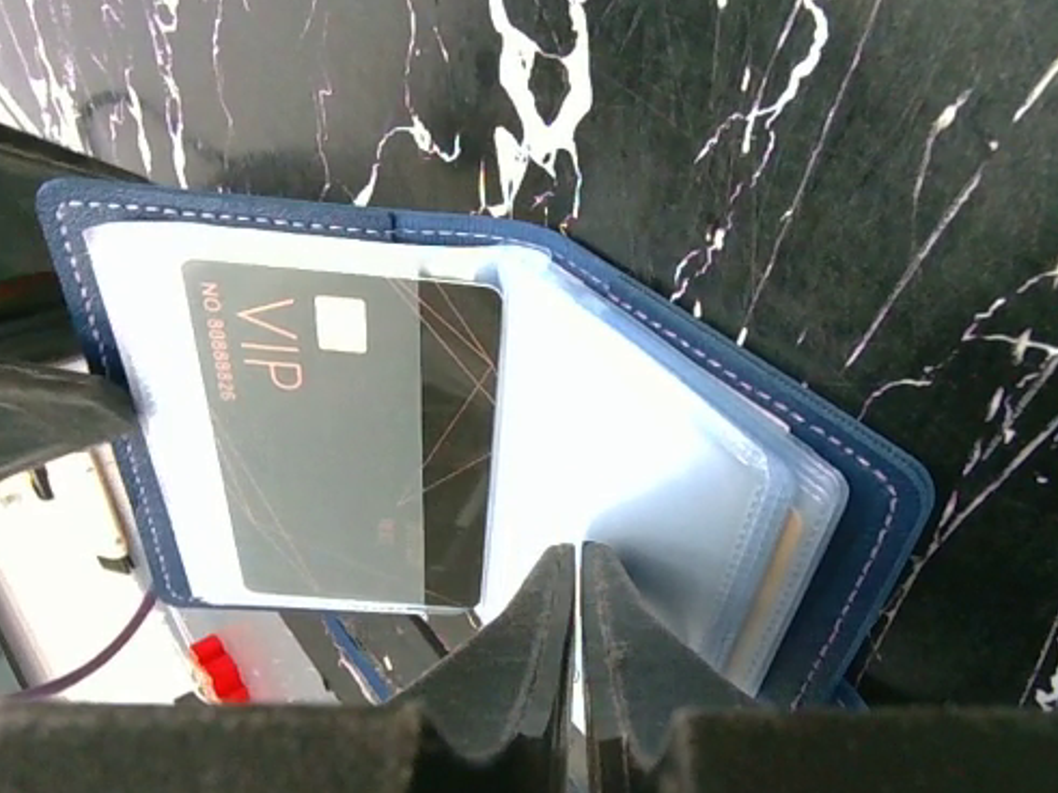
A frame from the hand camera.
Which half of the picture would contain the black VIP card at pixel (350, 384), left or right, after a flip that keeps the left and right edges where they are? left
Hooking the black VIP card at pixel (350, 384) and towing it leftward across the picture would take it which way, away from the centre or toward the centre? away from the centre
